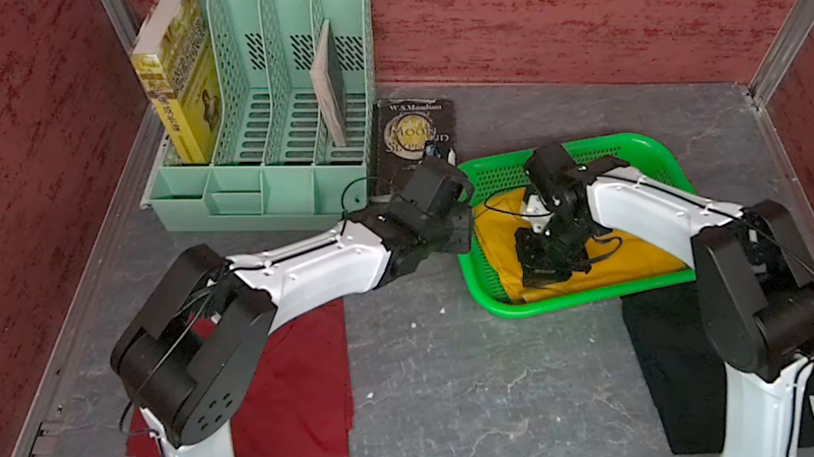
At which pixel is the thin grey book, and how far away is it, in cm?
(326, 71), 99.9 cm
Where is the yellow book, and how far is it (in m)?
(174, 66), 0.949 m
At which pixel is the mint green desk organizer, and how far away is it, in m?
(276, 167), 1.004 m
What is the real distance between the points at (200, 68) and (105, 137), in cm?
22.5
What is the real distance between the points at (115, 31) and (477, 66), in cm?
66.1
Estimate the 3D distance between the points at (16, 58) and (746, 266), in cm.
91.1
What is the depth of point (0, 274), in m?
0.829
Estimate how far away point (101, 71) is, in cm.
107.6
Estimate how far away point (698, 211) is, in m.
0.596
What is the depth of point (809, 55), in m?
1.128
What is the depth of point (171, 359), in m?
0.487
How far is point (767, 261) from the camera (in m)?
0.592
